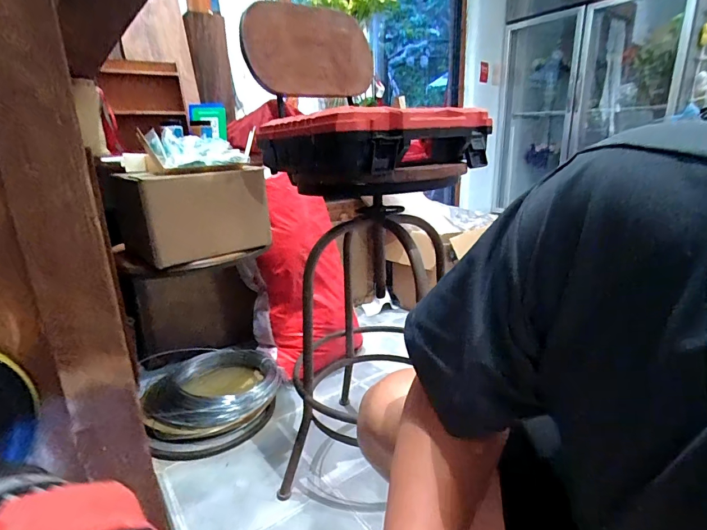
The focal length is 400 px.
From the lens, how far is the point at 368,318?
1.901 m

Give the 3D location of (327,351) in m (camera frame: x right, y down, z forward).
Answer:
(-0.087, 0.285, 1.330)

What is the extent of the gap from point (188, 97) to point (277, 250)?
99.1 cm

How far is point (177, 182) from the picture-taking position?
876 mm

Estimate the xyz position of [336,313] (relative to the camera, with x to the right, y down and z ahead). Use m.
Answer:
(-0.059, 0.163, 1.377)

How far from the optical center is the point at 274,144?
73.2cm

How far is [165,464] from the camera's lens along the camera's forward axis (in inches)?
39.59

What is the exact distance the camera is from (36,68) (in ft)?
0.579

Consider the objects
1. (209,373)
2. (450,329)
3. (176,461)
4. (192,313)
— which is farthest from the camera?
(192,313)

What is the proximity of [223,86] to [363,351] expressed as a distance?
1464 mm

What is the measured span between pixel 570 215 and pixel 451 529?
27.0 centimetres

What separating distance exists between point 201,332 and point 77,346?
4.593 ft

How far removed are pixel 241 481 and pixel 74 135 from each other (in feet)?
3.213

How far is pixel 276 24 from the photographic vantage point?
2.645 ft

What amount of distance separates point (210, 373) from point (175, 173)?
0.720 metres

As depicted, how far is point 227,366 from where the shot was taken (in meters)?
1.365

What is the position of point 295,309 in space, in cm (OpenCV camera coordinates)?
(-19.7, 15.0, 136.3)

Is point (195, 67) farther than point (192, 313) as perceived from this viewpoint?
Yes

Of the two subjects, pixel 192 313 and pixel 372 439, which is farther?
pixel 192 313

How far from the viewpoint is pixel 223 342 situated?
1.575 m

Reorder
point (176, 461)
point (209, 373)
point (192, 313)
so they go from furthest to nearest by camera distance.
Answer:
1. point (192, 313)
2. point (209, 373)
3. point (176, 461)

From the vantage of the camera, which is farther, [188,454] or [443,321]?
[188,454]

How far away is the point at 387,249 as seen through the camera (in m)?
1.779
